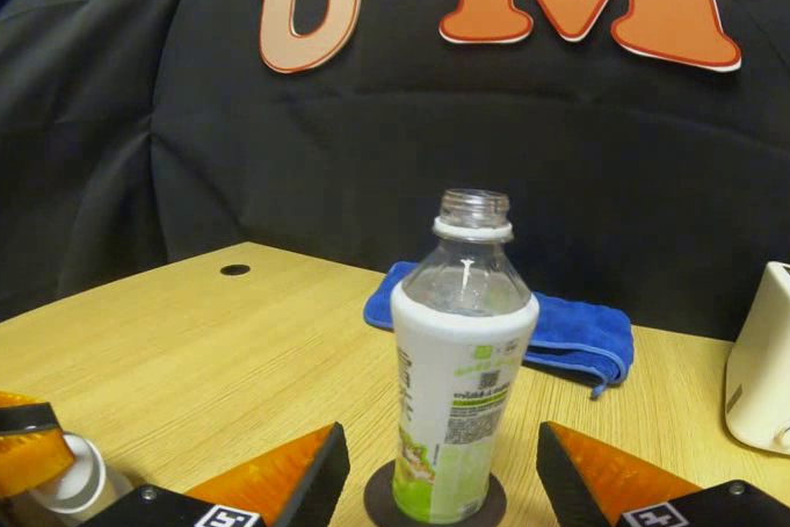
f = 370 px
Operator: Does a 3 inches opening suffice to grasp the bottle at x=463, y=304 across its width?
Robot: yes
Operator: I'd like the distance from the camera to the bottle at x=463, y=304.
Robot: about 4.5 inches
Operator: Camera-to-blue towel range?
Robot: about 13.1 inches
